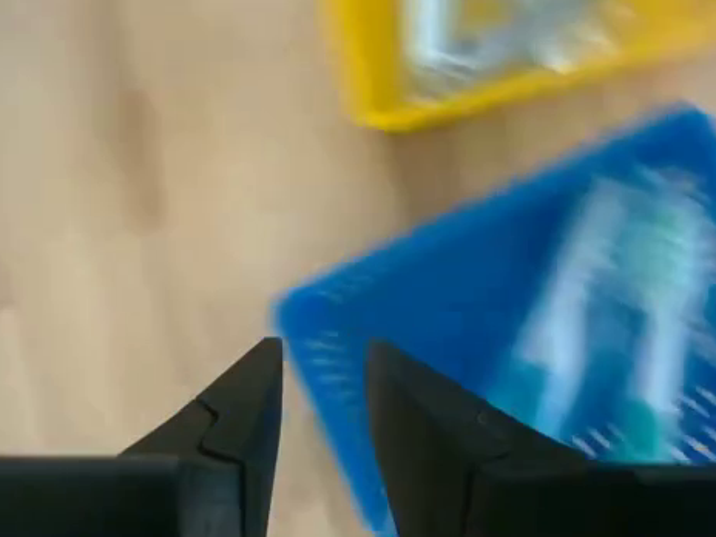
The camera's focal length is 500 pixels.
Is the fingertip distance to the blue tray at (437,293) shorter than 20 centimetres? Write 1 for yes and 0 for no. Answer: 1
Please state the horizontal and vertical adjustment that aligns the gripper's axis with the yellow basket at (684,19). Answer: right 14.7 centimetres; up 8.0 centimetres
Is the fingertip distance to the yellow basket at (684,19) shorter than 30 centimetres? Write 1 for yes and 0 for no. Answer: 1
